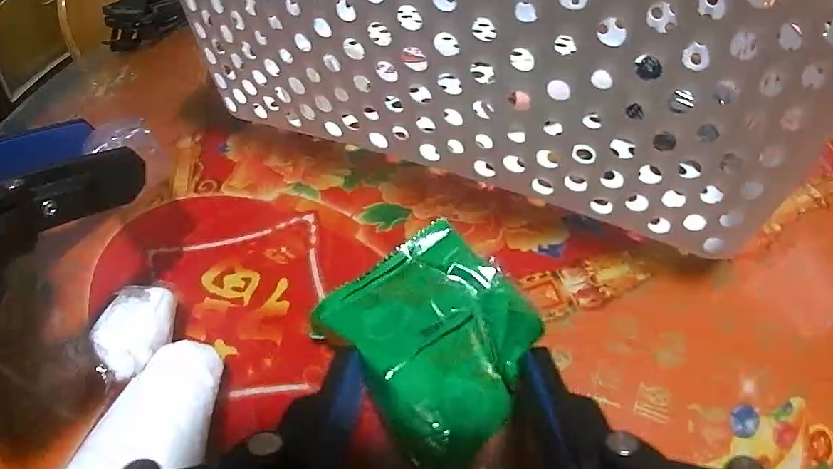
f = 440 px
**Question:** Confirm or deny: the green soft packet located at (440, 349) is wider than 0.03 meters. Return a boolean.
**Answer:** true

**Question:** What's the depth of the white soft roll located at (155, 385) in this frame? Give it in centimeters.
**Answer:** 10.2 centimeters

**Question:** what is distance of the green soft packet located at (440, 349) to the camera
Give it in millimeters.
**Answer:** 111 millimeters

